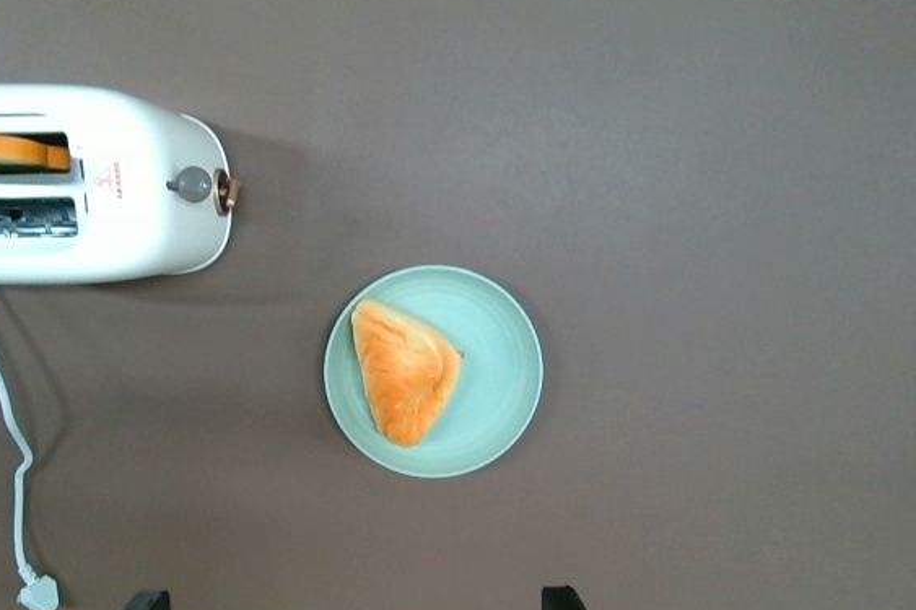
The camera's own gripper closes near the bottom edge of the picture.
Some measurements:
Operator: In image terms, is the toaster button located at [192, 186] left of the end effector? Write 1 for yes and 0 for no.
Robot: 1
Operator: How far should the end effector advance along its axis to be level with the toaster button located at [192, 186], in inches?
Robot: 11.5 inches
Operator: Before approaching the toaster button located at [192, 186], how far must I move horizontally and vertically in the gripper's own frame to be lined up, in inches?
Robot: 5.3 inches to the left and 5.5 inches up
